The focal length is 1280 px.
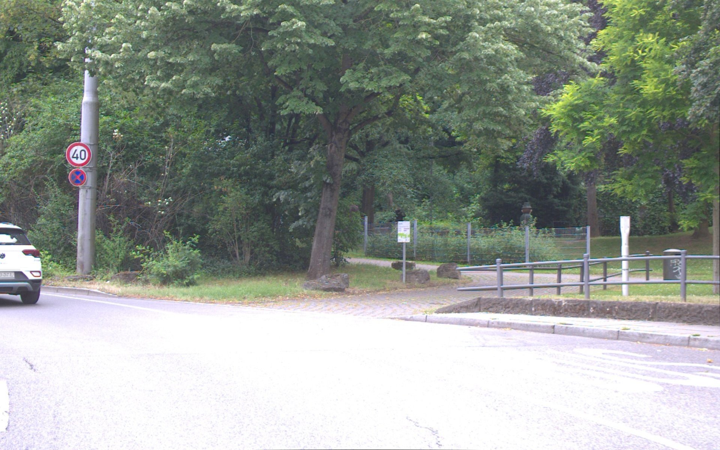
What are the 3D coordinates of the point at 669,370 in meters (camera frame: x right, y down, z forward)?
(3.19, 1.52, 13.14)

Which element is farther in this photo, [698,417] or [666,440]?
[698,417]

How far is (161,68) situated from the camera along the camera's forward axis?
2658 cm

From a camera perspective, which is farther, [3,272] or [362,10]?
[362,10]

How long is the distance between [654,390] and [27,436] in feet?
18.2

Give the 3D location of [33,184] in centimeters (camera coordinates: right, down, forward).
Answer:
(-861, -94, 3415)

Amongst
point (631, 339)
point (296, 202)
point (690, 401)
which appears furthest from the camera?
point (296, 202)

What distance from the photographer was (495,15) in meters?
28.8

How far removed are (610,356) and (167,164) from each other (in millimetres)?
20627

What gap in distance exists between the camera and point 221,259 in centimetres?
3318

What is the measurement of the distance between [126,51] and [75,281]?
18.0ft

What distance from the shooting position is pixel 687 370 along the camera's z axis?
13110mm

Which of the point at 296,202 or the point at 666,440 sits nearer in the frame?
the point at 666,440

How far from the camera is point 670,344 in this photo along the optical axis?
15790 mm

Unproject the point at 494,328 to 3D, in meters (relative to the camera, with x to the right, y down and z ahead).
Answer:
(1.98, 1.55, 18.67)

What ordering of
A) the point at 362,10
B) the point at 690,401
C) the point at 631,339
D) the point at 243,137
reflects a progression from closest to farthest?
the point at 690,401 → the point at 631,339 → the point at 362,10 → the point at 243,137

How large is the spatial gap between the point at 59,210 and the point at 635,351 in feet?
67.2

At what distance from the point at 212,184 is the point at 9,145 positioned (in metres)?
8.68

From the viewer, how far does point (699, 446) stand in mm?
8449

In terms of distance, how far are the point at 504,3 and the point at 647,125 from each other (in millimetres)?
6548

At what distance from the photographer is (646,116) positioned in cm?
2385

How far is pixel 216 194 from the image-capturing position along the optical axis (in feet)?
111

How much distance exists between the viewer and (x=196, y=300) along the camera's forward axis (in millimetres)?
25024
